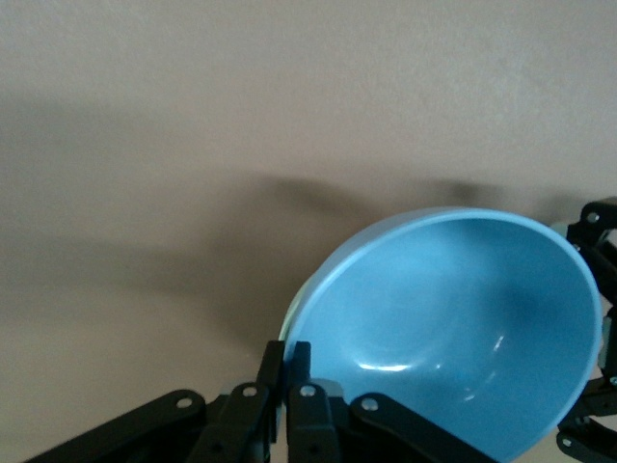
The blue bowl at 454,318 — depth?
19.5 centimetres
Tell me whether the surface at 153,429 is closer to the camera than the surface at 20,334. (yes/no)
yes
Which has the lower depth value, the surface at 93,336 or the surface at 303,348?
the surface at 303,348
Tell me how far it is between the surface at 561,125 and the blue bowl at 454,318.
16.3 centimetres
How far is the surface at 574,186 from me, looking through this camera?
26.9 centimetres
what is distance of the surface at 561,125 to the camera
25.2 centimetres
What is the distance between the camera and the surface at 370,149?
24.4 centimetres
